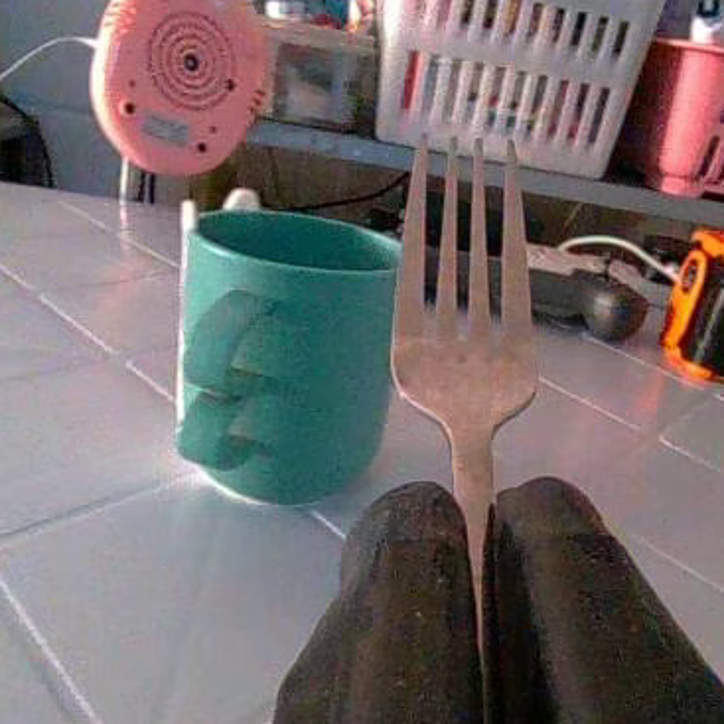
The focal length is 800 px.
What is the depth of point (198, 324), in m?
0.262
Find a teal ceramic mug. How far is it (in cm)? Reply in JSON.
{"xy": [283, 381], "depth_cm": 26.0}
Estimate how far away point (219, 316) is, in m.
0.255
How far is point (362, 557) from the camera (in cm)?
8.0
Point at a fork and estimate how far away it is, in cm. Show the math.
Pixel: (472, 381)
Edges: (403, 395), (533, 395)
Apparent size = 533 − 403 = 130 px
Actual size ≈ 2.1 cm
Depth = focal length × actual size ÷ apparent size = 800 × 2.1 ÷ 130 = 12.9 cm
